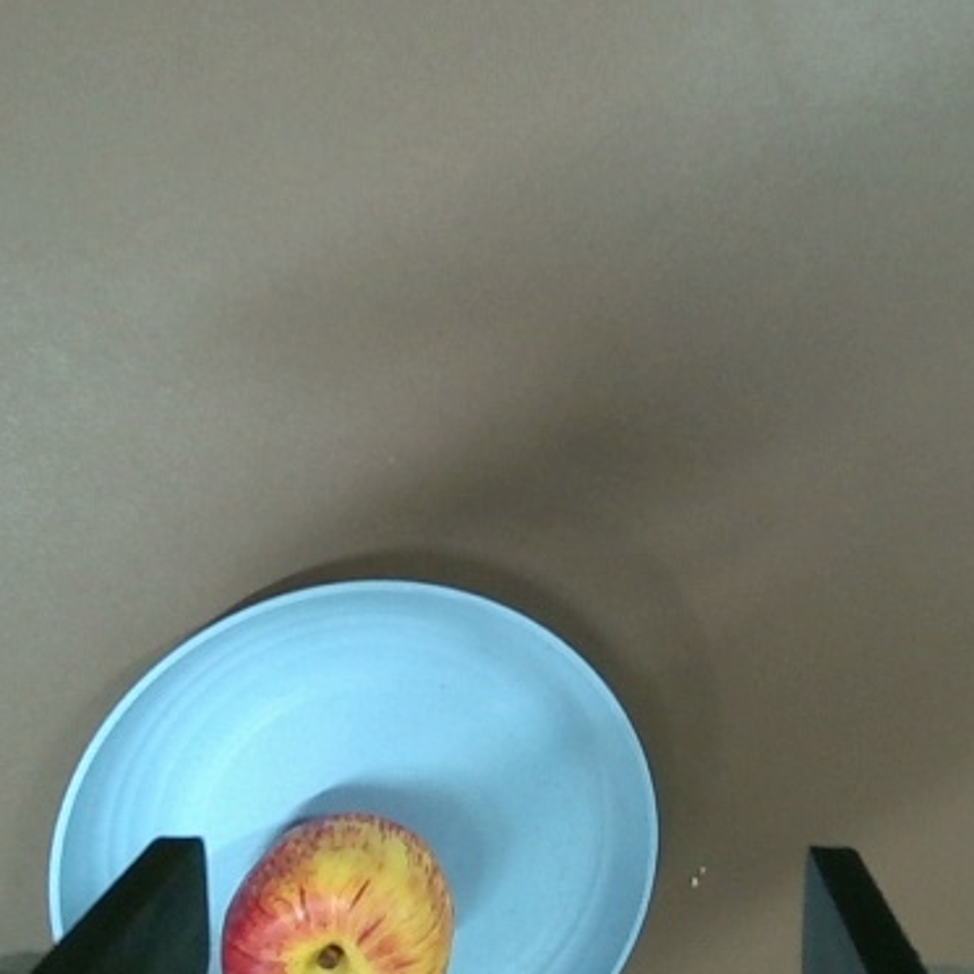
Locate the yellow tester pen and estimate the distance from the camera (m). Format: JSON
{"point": null, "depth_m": null}

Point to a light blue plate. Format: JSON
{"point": [484, 706]}

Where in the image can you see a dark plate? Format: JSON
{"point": null}

